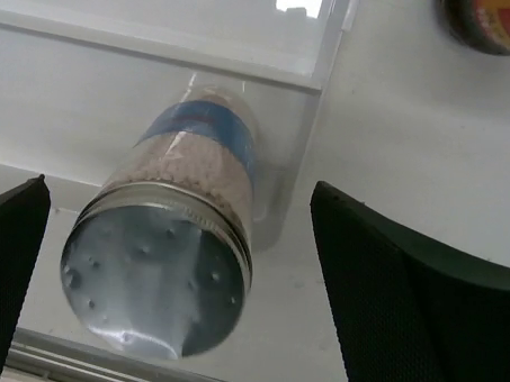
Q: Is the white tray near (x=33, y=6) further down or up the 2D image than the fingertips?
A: up
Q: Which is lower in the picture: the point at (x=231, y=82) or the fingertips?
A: the fingertips
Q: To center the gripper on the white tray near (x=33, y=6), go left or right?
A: left
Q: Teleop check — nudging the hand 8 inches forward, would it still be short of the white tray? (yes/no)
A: no
